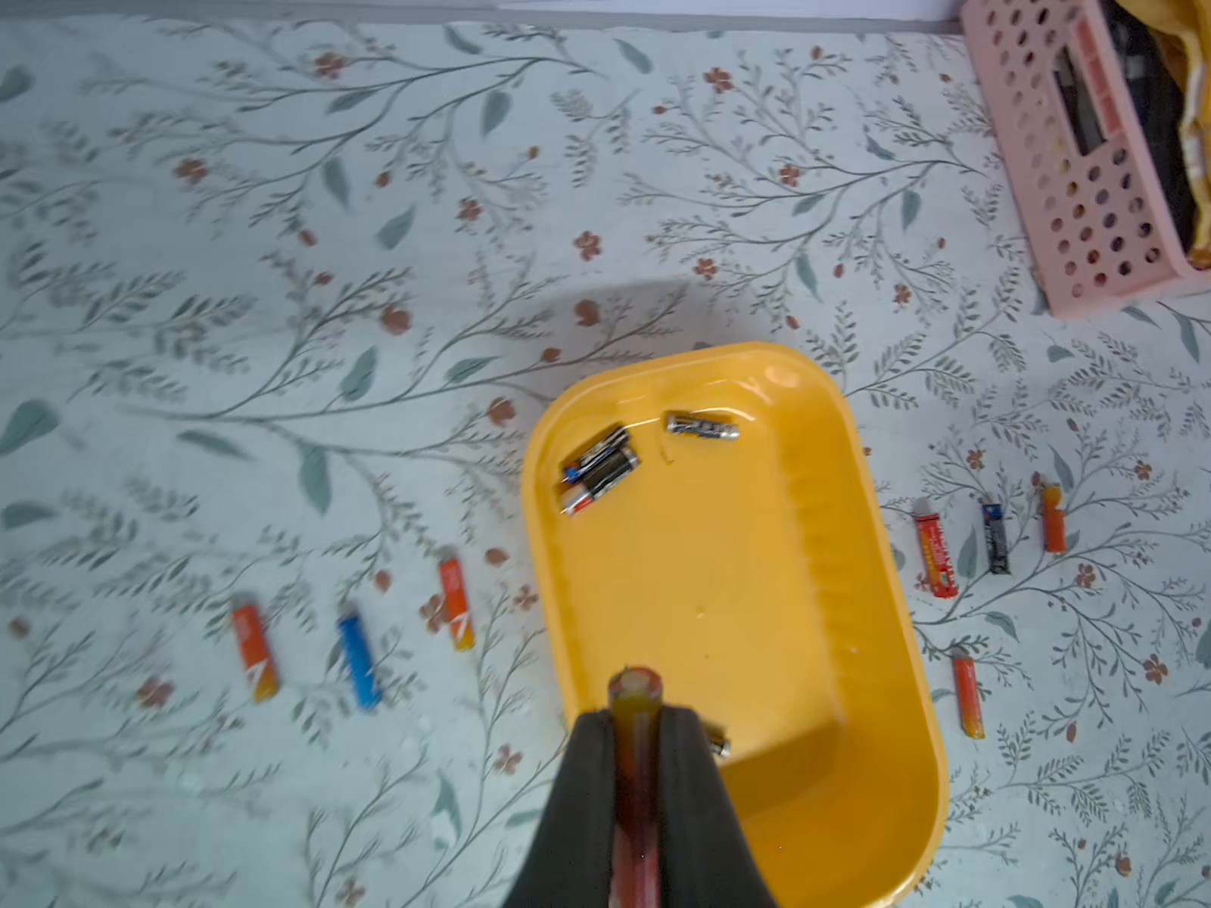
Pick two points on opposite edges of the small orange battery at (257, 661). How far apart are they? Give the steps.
True size ≈ 4.5 cm
Edge pixels: (241, 601), (268, 698)
Apparent size = √((268 − 241)² + (698 − 601)²) = 101 px
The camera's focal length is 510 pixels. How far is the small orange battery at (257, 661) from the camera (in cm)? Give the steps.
Distance = focal length × true size ÷ apparent size = 510 × 4.5 ÷ 101 = 22.7 cm
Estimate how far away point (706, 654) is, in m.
0.277
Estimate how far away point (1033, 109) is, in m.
0.347
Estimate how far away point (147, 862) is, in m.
0.227
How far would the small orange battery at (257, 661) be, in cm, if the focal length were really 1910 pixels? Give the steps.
Distance = focal length × true size ÷ apparent size = 1910 × 4.5 ÷ 101 = 85.1 cm
